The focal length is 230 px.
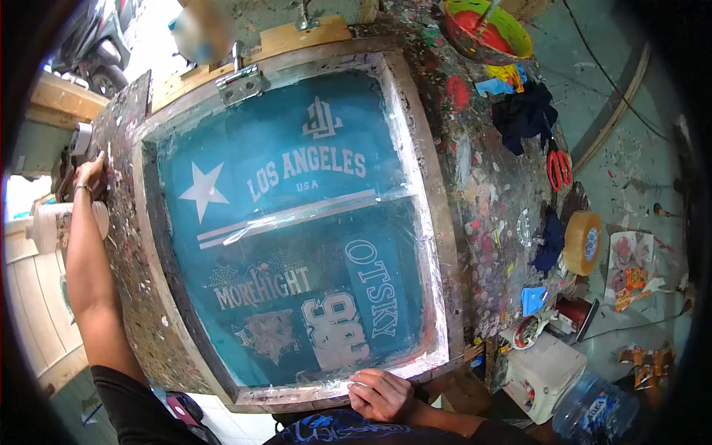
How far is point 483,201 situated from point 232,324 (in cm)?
45.8

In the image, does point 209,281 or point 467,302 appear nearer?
point 209,281

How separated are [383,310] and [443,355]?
5.78 inches

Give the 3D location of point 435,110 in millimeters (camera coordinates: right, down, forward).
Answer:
(127, -189, 310)

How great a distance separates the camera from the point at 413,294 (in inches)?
13.28

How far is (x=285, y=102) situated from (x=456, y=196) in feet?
0.964

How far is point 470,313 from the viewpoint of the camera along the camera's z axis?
0.352m

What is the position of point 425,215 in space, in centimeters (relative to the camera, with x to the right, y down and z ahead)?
(9.5, -1.9, 29.9)

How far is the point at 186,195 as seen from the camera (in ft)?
0.917

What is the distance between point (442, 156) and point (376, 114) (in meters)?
0.118

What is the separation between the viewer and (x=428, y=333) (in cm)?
34.8

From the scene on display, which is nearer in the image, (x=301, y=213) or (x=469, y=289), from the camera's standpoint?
(x=301, y=213)

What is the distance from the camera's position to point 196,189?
282 mm

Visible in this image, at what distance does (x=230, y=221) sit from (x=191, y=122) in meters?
0.183

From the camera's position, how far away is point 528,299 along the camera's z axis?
1.151 ft

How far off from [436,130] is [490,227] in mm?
184

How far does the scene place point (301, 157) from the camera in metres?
0.299

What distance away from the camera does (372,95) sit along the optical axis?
29.8 centimetres

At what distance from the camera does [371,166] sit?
12.21 inches

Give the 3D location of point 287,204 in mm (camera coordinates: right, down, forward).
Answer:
(-92, -35, 303)
